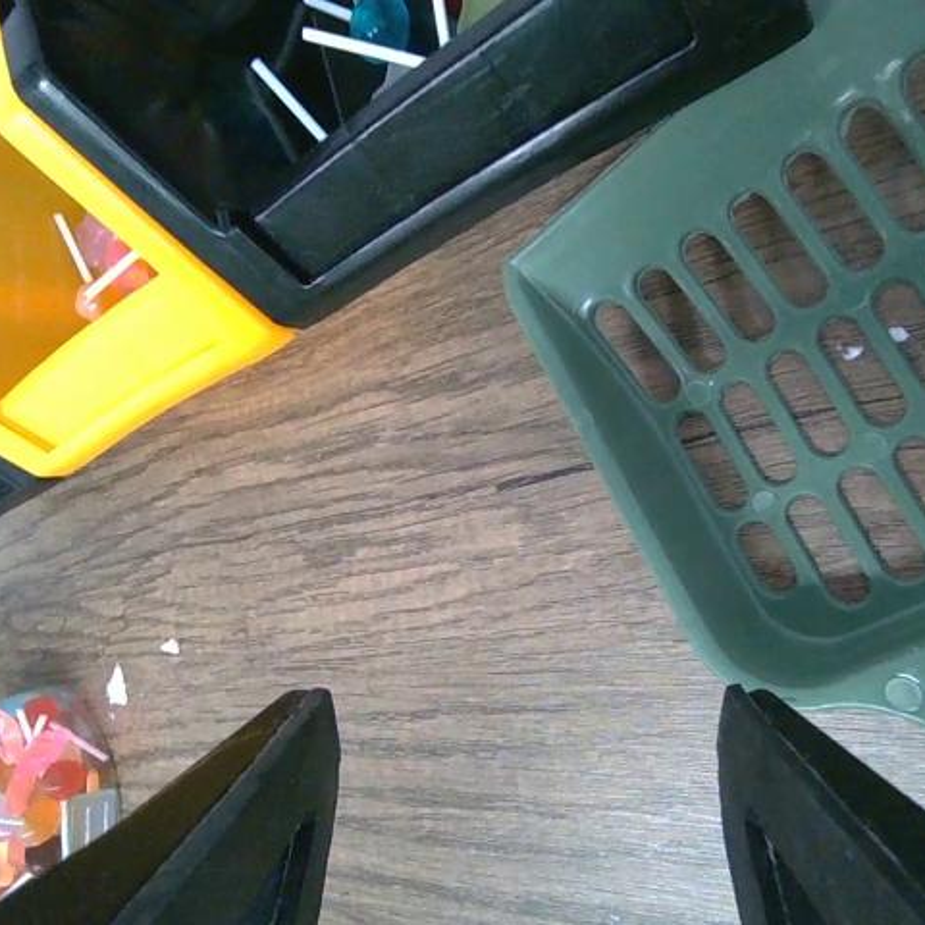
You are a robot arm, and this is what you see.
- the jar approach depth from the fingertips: 12.6 cm
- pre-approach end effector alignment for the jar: left by 19.1 cm and down by 15.3 cm
